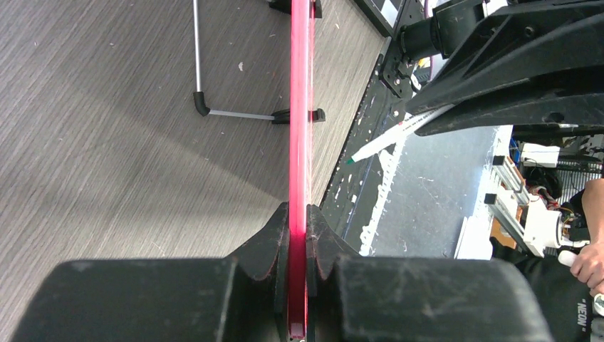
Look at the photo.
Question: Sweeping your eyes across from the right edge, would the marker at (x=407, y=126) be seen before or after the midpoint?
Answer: Before.

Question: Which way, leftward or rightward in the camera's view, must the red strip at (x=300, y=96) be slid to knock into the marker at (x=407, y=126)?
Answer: Rightward.

